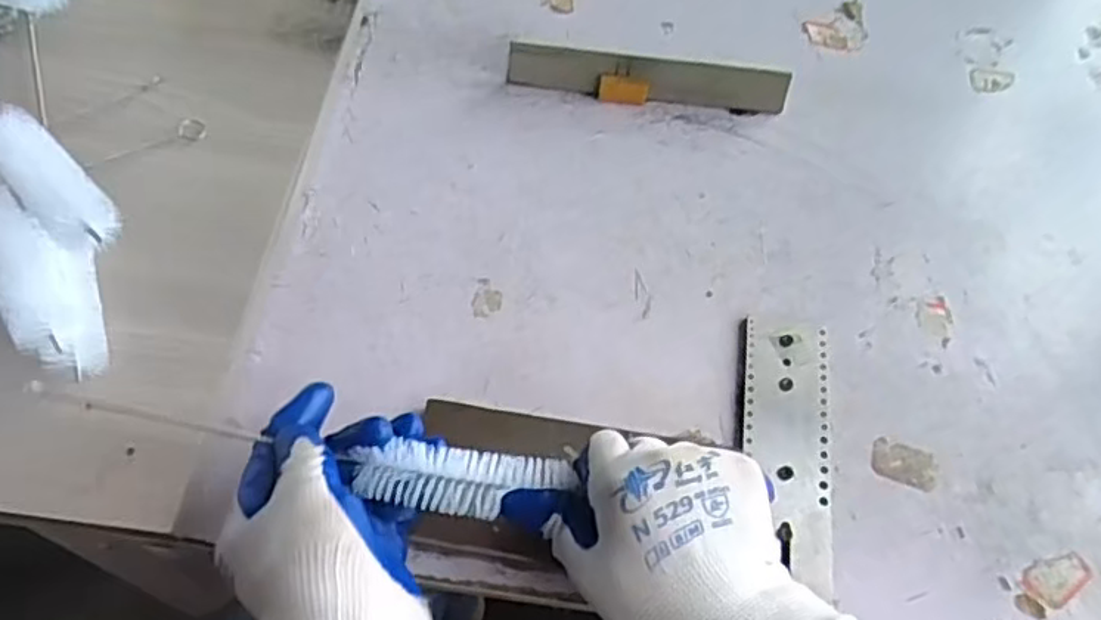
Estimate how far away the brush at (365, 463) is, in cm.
42.5
